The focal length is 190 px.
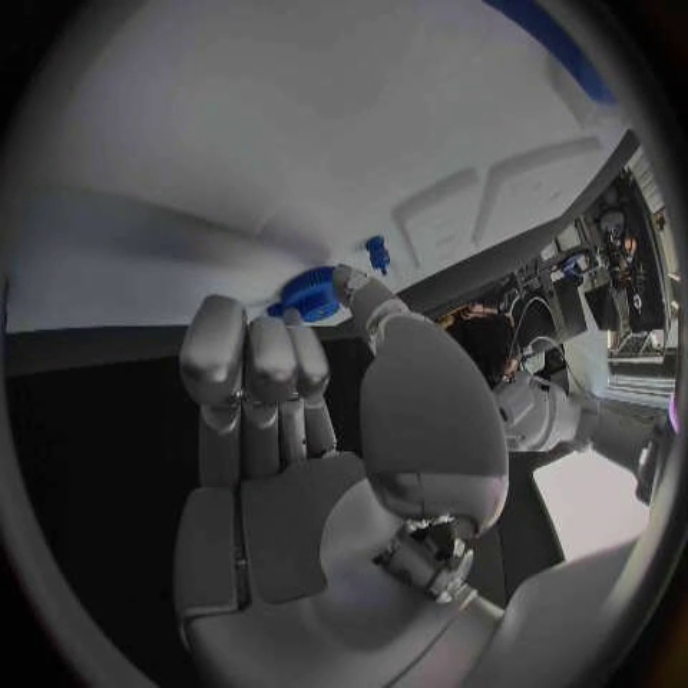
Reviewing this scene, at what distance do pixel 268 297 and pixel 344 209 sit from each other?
0.089m

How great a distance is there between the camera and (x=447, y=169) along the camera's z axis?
7.5cm

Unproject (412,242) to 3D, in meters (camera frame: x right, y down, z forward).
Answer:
(0.055, -0.060, 0.131)

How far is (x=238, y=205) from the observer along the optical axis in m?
0.063

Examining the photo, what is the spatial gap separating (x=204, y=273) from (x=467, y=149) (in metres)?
0.146

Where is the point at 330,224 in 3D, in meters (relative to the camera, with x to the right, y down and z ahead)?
(-0.005, -0.051, 0.098)

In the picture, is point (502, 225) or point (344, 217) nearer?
point (344, 217)

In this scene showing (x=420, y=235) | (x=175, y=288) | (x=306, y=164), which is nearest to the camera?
(x=306, y=164)

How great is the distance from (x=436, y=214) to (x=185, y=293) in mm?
161

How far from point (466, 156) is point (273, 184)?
0.302 ft

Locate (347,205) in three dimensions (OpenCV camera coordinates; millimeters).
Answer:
(4, -55, 87)

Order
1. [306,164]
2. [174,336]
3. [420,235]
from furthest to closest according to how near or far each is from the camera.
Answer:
[174,336], [420,235], [306,164]

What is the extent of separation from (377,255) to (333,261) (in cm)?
3.3

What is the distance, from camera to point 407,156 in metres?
0.065

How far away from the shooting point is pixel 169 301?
95mm

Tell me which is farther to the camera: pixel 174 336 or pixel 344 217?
pixel 174 336

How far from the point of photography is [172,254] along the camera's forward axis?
6.7 cm

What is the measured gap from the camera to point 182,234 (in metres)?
0.061

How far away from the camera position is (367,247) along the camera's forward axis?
0.129m

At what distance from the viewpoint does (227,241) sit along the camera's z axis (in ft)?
0.258

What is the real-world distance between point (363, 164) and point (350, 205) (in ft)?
0.077

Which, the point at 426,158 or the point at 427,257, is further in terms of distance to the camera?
the point at 427,257

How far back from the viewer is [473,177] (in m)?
0.078
